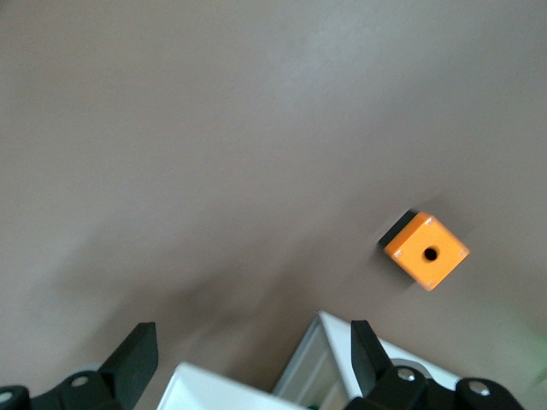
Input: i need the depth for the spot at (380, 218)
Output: 19.5 inches
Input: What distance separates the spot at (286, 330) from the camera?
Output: 20.6 inches
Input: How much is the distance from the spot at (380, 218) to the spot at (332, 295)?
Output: 5.6 inches
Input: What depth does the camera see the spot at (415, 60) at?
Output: 17.9 inches
